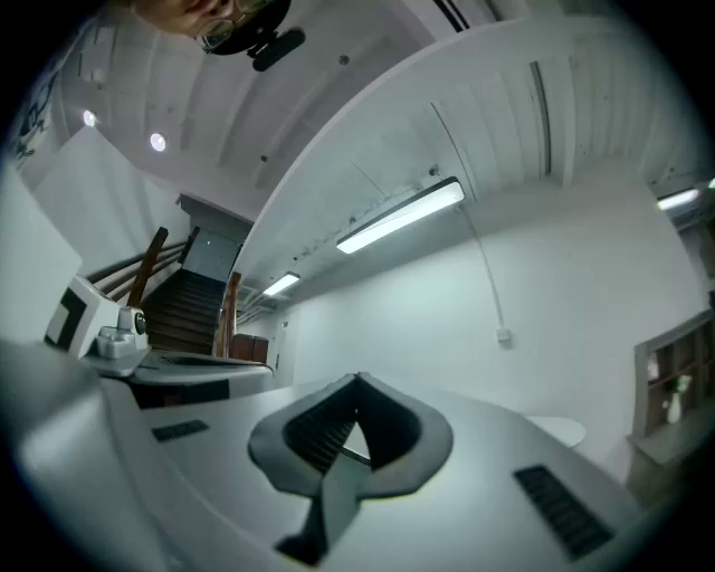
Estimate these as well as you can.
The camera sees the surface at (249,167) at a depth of 12 feet.
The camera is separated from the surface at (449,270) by 5 feet.
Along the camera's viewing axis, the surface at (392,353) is 5 feet out.
